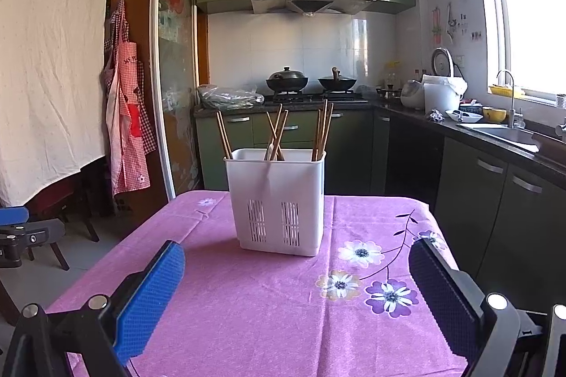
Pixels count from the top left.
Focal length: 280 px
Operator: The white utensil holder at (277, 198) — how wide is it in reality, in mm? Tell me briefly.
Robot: The real-world width of the white utensil holder at (277, 198) is close to 141 millimeters.
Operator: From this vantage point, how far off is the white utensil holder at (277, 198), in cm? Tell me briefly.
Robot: The white utensil holder at (277, 198) lies at roughly 40 centimeters from the camera.
